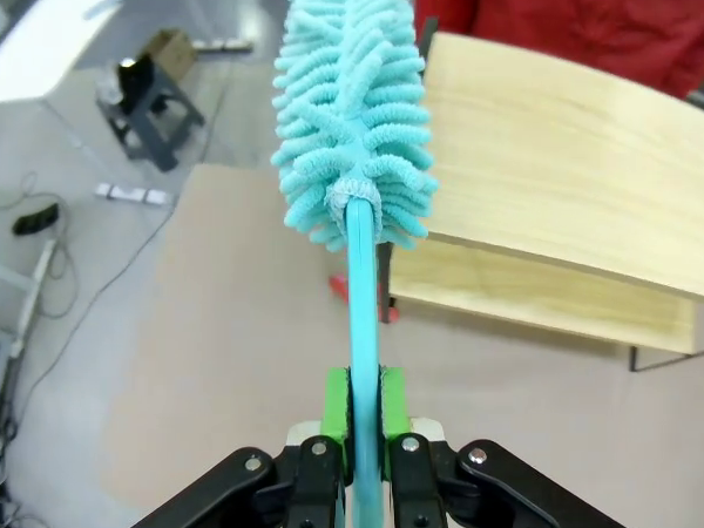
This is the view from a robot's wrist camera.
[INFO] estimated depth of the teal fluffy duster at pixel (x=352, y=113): 14.5 cm
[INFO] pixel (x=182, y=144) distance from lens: 186.6 cm
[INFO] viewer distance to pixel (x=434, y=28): 34.0 cm
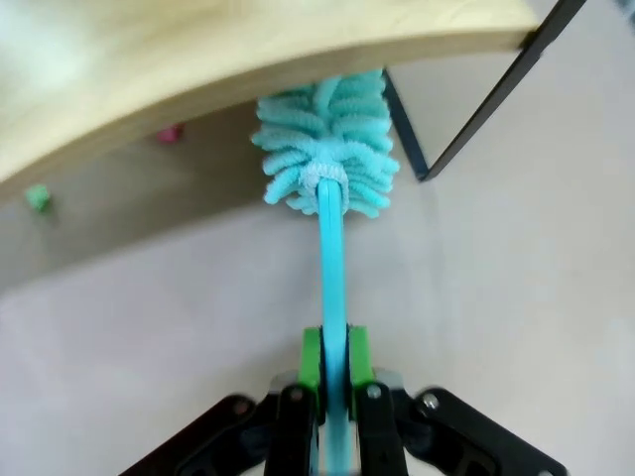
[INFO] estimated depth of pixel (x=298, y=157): 15.0 cm
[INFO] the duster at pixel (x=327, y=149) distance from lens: 14.9 cm
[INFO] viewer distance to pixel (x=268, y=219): 23.9 cm
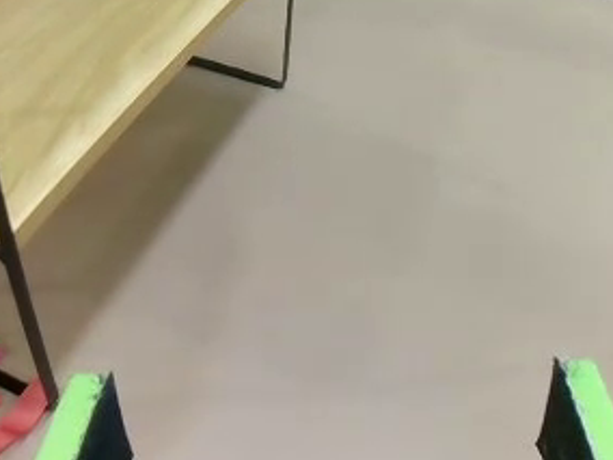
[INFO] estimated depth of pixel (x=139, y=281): 58.0 cm
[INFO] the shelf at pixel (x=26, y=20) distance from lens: 52.8 cm
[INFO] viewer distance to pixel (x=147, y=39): 52.0 cm
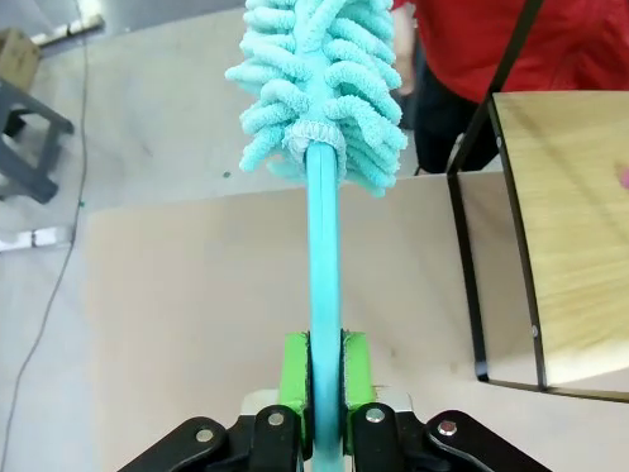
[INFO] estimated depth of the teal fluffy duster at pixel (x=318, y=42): 14.9 cm
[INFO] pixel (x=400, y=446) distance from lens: 9.2 cm
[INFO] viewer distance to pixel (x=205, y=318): 43.5 cm
